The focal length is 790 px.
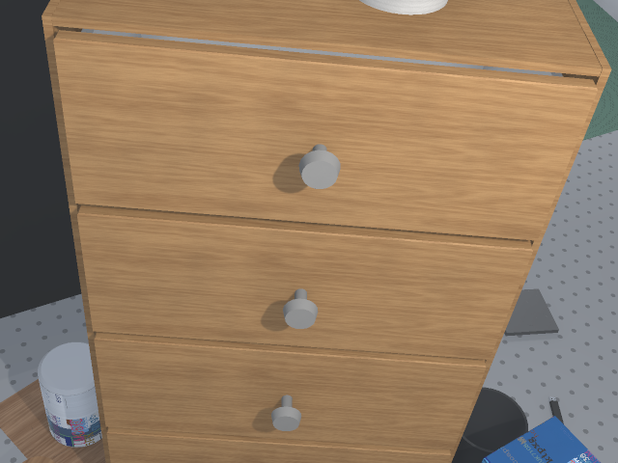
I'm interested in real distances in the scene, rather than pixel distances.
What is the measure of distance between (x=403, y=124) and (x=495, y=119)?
0.06 meters

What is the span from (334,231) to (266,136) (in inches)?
4.01

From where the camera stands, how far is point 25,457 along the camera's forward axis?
904mm

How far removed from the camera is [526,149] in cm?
53.8

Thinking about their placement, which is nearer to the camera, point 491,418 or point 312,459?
point 312,459

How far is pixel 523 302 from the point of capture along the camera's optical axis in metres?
1.16

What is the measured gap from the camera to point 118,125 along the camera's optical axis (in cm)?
52.9

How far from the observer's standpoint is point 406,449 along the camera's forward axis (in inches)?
31.32

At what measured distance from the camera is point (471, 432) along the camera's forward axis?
0.95 m

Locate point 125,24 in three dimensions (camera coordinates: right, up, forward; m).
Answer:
(-0.115, 0.130, 0.492)

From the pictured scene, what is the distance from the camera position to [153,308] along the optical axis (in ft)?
2.14

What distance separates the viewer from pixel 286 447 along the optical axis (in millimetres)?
790

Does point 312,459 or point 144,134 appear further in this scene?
point 312,459

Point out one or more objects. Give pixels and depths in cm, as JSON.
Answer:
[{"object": "cup", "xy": [491, 426], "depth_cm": 93.7}, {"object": "tile", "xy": [531, 315], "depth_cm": 113.8}, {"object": "can", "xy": [70, 394], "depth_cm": 84.7}]

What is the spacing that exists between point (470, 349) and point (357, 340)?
0.325 ft

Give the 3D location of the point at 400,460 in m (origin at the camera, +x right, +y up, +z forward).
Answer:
(0.093, -0.235, 0.805)

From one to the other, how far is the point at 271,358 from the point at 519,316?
0.55 meters

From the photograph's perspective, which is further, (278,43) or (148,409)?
(148,409)
